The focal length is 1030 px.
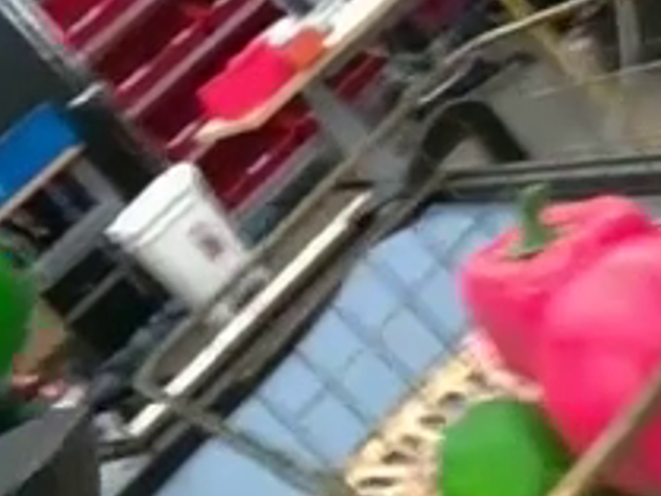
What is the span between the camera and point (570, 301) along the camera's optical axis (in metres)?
0.321

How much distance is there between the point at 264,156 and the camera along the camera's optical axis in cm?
399.4

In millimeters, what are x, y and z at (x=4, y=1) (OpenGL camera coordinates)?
(-1280, 966, -4012)

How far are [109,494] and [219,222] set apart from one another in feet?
10.582

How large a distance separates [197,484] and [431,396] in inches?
7.62

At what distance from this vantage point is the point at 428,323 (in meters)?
0.590

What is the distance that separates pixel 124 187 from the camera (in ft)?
13.317

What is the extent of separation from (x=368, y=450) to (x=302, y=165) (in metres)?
3.547

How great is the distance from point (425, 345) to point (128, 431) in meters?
0.286

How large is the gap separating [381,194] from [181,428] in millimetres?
228

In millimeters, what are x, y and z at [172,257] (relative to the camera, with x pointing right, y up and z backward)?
(-592, -38, -3822)

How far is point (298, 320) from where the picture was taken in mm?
721

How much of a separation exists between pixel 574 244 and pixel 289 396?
32.3 centimetres

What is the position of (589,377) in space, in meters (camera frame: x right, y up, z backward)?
(0.078, -0.039, -0.307)

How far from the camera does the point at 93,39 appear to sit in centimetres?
403.4

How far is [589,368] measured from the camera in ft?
1.008

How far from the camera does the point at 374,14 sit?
254.4 centimetres

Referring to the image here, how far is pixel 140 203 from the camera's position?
382.4cm
